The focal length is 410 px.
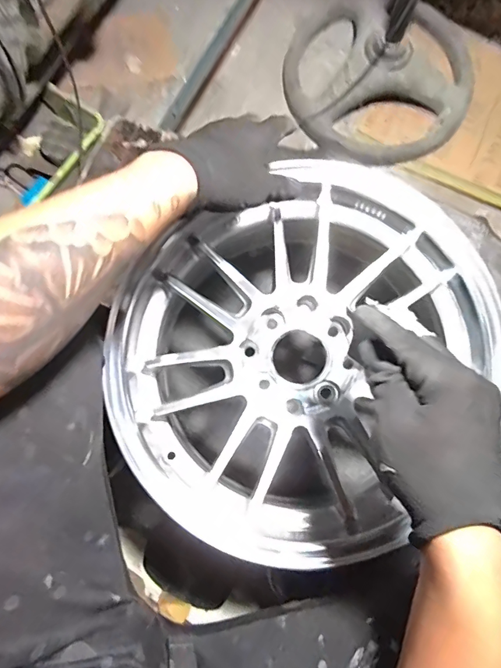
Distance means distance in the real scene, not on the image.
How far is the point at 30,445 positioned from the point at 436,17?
118.5 centimetres

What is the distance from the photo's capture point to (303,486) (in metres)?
0.551

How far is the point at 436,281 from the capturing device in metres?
0.446

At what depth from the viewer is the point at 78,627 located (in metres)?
0.352

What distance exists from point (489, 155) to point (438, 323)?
2.189 feet

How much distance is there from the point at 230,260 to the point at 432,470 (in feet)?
1.481

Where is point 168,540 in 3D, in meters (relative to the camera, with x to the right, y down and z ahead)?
(-0.152, 0.382, 0.745)

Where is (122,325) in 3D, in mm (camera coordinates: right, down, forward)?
(-137, -9, 436)

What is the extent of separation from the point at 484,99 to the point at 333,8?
415 mm

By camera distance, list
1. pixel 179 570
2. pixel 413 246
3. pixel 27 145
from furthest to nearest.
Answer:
pixel 27 145
pixel 179 570
pixel 413 246

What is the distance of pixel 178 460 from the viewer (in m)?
0.443

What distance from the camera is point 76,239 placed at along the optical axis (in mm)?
259

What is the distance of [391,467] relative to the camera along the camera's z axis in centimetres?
23.4

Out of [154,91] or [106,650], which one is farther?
[154,91]

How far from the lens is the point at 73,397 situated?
0.329 meters

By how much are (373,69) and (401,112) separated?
119mm

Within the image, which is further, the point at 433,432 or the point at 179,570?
the point at 179,570

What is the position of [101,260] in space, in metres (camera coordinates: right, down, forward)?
(-0.099, -0.049, 0.270)

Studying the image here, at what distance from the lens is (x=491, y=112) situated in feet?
3.006

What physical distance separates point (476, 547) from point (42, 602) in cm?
32.6

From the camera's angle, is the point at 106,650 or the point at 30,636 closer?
the point at 30,636

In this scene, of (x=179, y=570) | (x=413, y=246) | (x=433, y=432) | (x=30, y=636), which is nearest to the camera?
(x=433, y=432)

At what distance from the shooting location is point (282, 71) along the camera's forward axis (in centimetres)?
94.0
